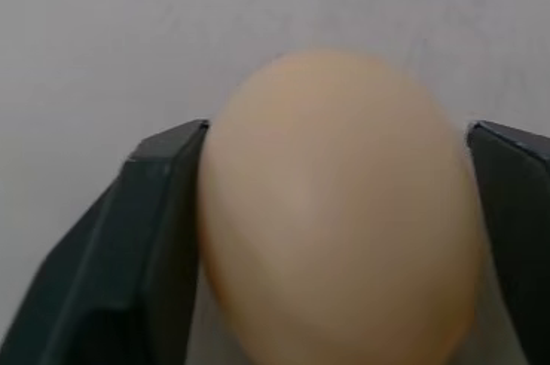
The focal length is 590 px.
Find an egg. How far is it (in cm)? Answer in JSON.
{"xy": [341, 217], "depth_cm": 7.3}
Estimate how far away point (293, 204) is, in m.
0.074
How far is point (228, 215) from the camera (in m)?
0.078
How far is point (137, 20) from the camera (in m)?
0.123
